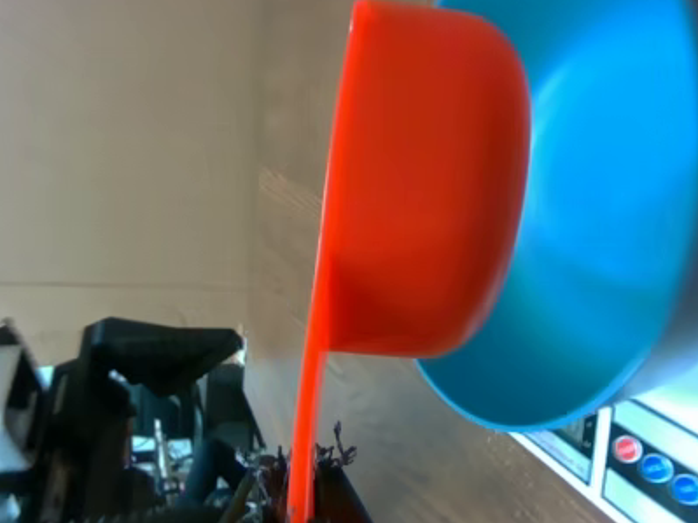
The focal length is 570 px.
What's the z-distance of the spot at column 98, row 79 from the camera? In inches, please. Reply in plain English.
The range from the camera to the spot at column 98, row 79 is 32.1 in.

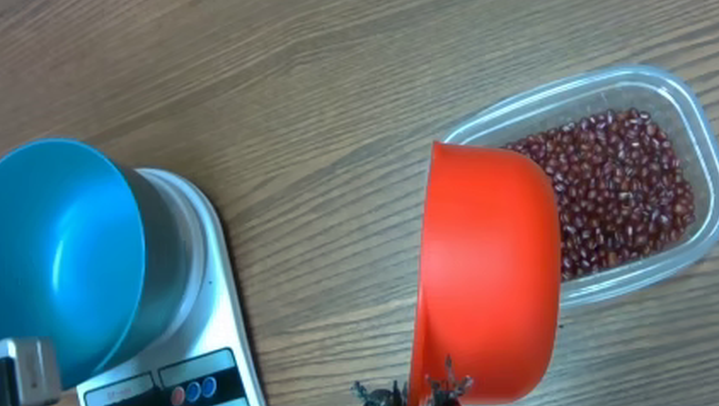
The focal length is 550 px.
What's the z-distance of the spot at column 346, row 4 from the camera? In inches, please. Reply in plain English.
The range from the camera to the spot at column 346, row 4 is 17.5 in.

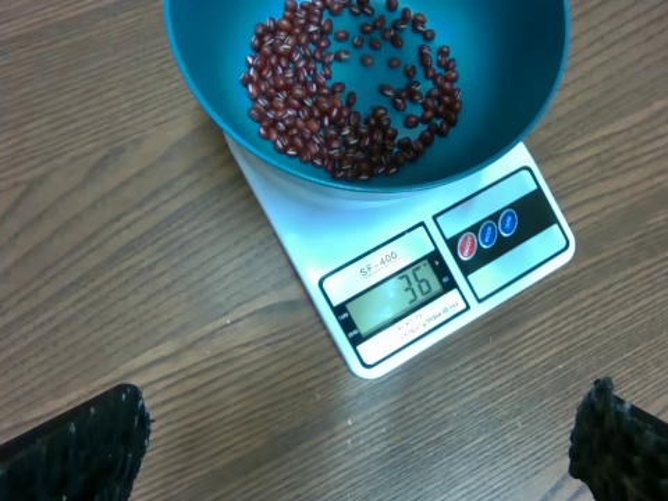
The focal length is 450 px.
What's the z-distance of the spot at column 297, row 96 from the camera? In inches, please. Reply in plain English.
The range from the camera to the spot at column 297, row 96 is 9.2 in.

